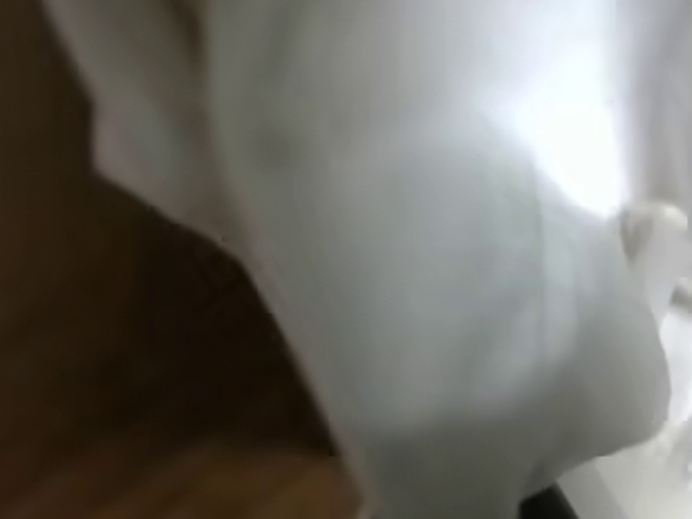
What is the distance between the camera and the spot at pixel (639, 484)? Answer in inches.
About 5.8 inches from the camera.

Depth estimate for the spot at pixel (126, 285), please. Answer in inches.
Its depth is about 7.4 inches.

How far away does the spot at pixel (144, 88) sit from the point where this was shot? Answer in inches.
About 6.7 inches from the camera.

